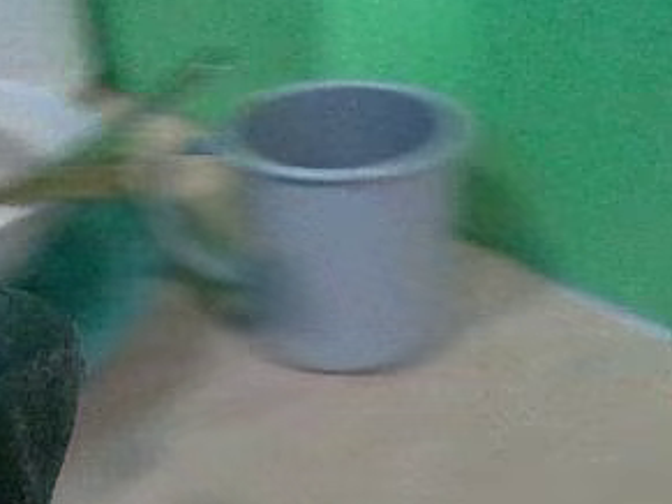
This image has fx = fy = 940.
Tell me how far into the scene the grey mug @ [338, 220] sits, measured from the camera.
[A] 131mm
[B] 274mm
[B]
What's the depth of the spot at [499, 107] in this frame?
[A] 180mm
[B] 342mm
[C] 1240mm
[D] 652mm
[B]
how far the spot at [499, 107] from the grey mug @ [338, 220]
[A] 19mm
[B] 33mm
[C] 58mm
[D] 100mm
[D]
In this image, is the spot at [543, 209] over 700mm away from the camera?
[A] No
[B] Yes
[A]
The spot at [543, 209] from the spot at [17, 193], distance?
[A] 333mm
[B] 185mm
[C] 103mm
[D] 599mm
[B]
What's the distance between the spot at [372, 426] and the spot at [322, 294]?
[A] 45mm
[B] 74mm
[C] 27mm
[A]
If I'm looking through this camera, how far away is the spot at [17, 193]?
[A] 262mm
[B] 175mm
[A]
